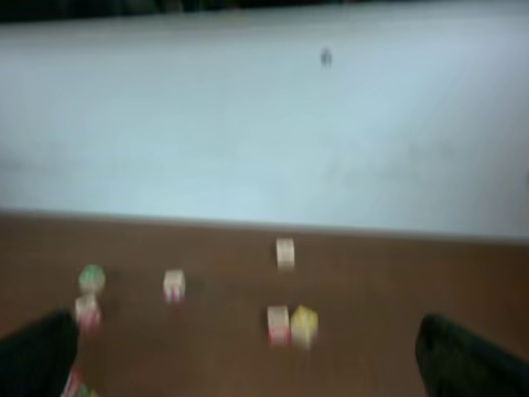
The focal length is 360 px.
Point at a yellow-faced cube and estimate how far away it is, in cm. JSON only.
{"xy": [305, 319], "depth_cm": 51.7}
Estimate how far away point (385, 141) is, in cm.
59.8
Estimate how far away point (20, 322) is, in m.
0.58
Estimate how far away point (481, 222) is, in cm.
65.6
